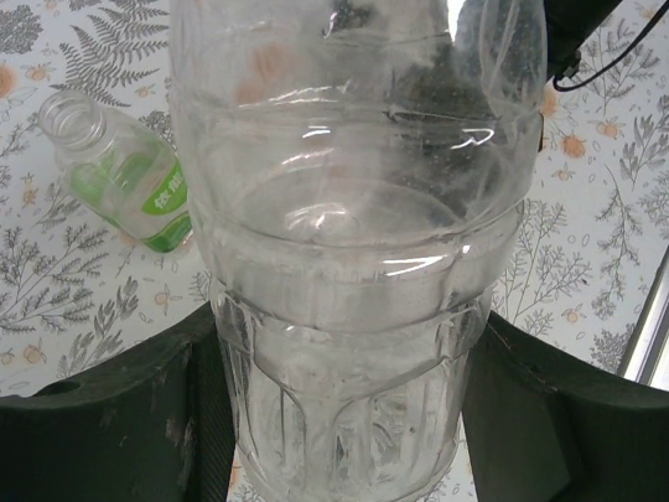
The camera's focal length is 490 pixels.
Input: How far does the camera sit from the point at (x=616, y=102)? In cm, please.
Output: ~41.7 cm
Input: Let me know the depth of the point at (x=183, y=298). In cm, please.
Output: ~37.4 cm
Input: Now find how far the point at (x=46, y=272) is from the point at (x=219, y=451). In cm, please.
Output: ~33.2 cm
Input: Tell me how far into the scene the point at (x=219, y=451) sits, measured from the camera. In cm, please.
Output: ~11.7 cm
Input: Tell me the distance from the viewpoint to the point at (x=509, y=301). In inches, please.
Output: ~14.5 in
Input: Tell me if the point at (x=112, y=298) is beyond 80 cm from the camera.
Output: No
